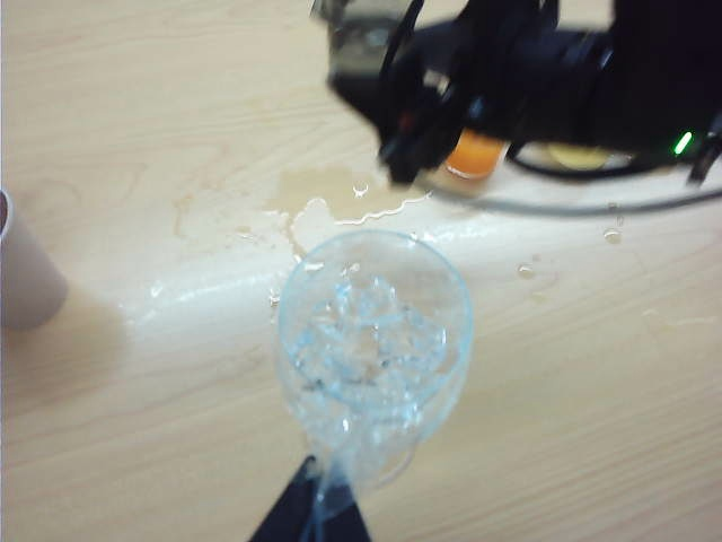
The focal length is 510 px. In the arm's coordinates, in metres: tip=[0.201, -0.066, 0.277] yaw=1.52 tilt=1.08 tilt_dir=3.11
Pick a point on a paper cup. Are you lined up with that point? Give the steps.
Paper cup: at (34, 287)
Spot straight below the gripper: below the image
Error right in the image ≈ -0.221 m
Error up in the image ≈ 0.154 m
Image right, in the arm's axes = (cos(yaw), sin(yaw)) = (cos(1.52), sin(1.52)) = (0.051, 0.999)
Image up, in the arm's axes = (-sin(yaw), cos(yaw)) = (-0.999, 0.051)
Move = error right × image right + error up × image up = -0.221 × (0.051, 0.999) + 0.154 × (-0.999, 0.051) = (-0.165, -0.213) m
Target = tip + move = (0.201, -0.066) + (-0.165, -0.213) = (0.036, -0.279) m
Length of the move = √((-0.165)² + (-0.213)²) = 0.269 m
Lined up (within 0.02 m)? 0.269 ≥ 0.02, so no
